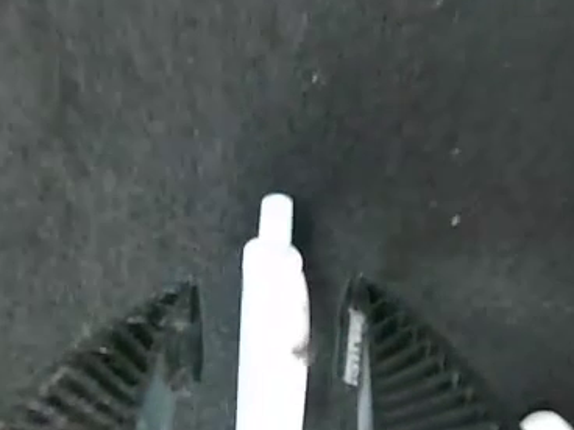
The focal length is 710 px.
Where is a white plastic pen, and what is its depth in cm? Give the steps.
Location: (273, 359)
Edges: (238, 391), (305, 394)
Size in the image = √((305 - 238)² + (394 - 391)²) = 67 px
Real size ≈ 1.2 cm
Distance = focal length · real size / size in the image = 710 · 1.2 / 67 = 12.7 cm
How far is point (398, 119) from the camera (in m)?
0.127
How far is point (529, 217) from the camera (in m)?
0.133
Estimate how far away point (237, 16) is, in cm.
12.1
